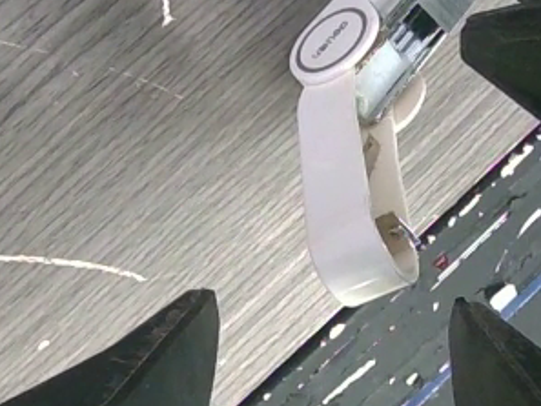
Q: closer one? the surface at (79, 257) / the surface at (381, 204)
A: The surface at (381, 204)
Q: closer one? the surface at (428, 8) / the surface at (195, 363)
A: The surface at (195, 363)
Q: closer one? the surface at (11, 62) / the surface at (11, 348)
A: The surface at (11, 62)
